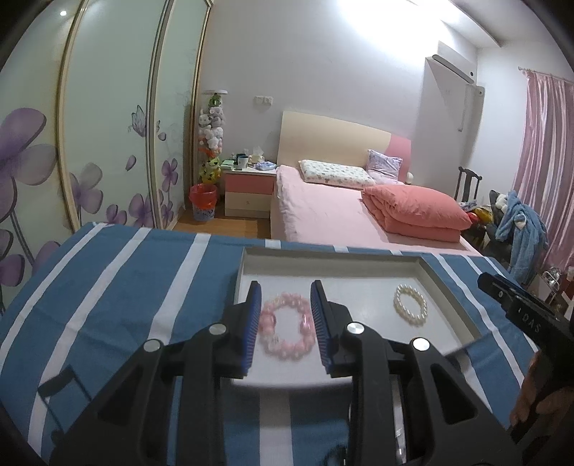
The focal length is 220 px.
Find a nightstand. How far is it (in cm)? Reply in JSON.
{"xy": [250, 188], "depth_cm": 192.5}
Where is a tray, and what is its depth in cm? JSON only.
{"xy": [363, 282], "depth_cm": 33.4}
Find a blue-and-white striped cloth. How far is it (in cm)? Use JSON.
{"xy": [116, 287], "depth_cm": 23.9}
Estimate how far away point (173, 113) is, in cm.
139.0
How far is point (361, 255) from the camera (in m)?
0.35
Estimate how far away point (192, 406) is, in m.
0.04
